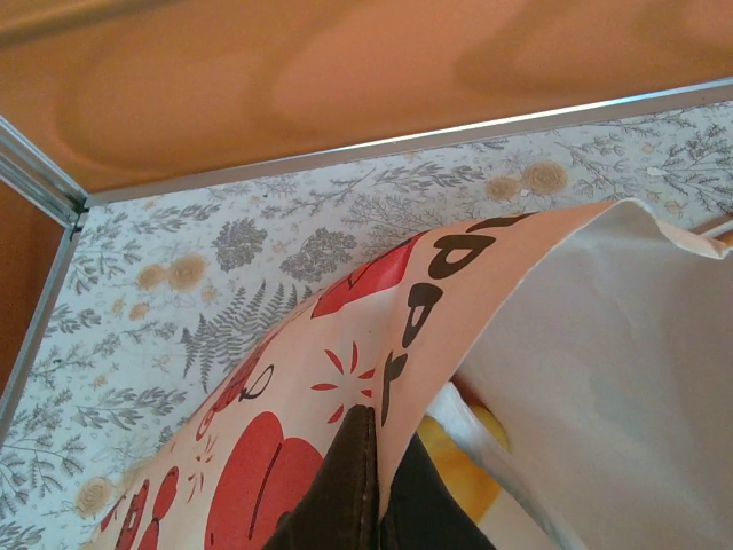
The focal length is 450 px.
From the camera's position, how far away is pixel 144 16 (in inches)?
15.16

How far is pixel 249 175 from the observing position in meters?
0.50

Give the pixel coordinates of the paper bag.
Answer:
[332, 378]

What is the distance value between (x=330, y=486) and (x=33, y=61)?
52.2 cm

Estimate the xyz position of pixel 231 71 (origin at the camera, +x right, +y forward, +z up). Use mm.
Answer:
(-132, 433, 197)

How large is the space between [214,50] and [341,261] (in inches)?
9.07

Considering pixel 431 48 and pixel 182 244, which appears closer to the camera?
pixel 431 48

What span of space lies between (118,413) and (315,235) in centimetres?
23.4

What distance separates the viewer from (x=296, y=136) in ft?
1.65

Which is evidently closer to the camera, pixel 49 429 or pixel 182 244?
pixel 49 429

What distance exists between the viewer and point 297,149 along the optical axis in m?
0.52

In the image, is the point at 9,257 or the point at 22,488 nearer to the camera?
the point at 22,488

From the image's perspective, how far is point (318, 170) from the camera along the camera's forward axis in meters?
0.48

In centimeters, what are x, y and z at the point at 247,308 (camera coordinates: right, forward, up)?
(-10.9, 40.8, -3.2)

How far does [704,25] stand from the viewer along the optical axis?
1.328 ft

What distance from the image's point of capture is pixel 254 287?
419 mm

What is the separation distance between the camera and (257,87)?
44.8 cm

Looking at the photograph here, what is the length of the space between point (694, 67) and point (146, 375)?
0.60m
